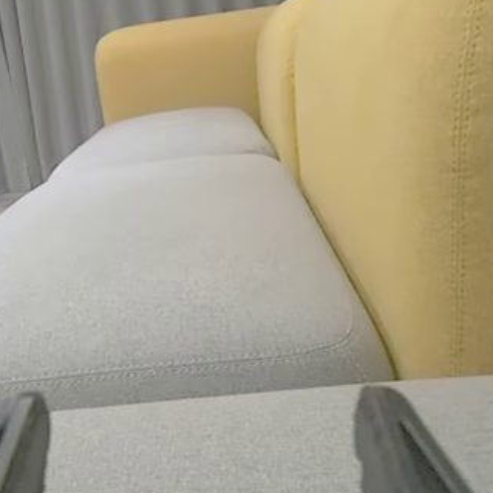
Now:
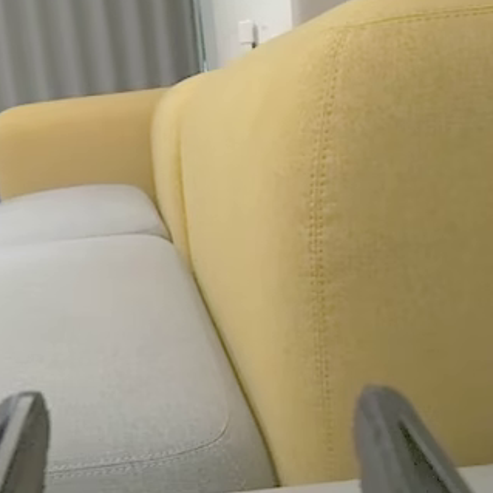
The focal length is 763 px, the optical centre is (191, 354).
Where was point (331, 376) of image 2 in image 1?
[467, 275]
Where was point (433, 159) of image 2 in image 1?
out of view
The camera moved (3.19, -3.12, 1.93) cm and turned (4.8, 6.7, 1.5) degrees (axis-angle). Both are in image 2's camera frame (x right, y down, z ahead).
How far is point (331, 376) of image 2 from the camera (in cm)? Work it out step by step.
In image 1: (467, 275)
Lens distortion: small
With the camera's turn undone = (467, 275) rotated by (-4.8, -6.7, -1.5) degrees = (367, 335)
Disparity in y = 335 - 376 = -41 px
Pixels from centre = 335 - 354 = -19 px
Depth = (focal length × move down - pixels from centre × move ahead) / disparity = (763 × (-3.12) - (-19) × 1.93) / (-41) = (-2380.56 - (-36.67)) / (-41) = -2343.89 / (-41) = 57.2 cm
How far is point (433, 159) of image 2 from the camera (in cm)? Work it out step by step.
In image 1: out of view, so can't triangulate
Depth by eye ≈ 51.5 cm
